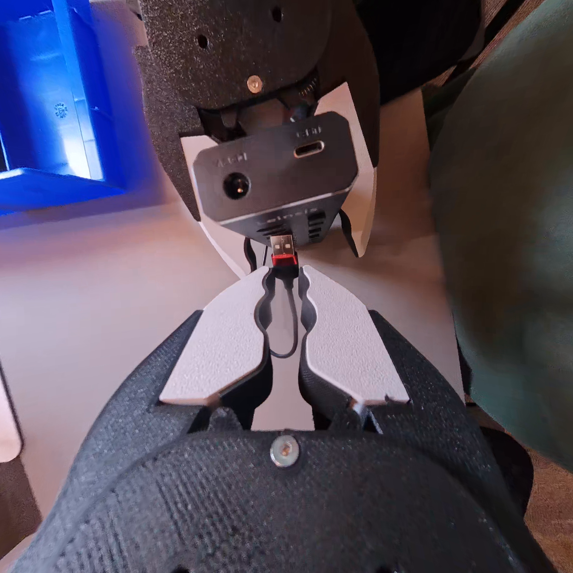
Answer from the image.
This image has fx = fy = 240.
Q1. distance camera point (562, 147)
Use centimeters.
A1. 14.7 cm

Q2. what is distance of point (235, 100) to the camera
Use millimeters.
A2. 104 mm

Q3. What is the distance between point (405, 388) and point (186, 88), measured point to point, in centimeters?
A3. 13.9 cm

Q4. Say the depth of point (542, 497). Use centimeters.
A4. 106.7 cm

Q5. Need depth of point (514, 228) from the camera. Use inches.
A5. 7.1 in

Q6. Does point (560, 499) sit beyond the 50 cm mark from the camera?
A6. yes

